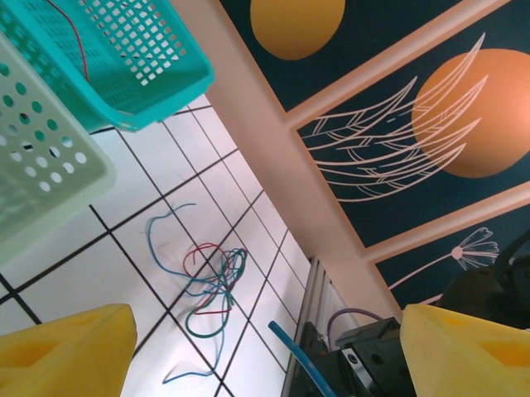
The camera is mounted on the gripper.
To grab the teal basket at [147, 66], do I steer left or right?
left
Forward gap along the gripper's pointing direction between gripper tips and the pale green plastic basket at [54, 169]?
163mm
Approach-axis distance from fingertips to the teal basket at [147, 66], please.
407mm
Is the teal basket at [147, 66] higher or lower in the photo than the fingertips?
higher
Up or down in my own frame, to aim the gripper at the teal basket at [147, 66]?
up
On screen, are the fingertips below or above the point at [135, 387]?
above
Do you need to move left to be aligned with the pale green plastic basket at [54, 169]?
yes
